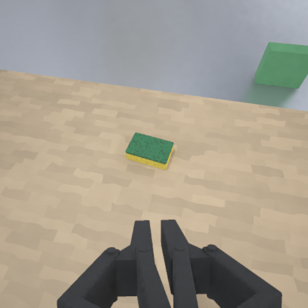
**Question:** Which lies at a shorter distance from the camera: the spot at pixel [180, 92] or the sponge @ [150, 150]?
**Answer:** sponge @ [150, 150]

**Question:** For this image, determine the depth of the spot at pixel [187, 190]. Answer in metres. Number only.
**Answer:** 0.44

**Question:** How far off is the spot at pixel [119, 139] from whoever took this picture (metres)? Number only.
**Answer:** 0.51

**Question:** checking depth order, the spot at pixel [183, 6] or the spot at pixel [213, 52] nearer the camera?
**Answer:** spot at pixel [213, 52]

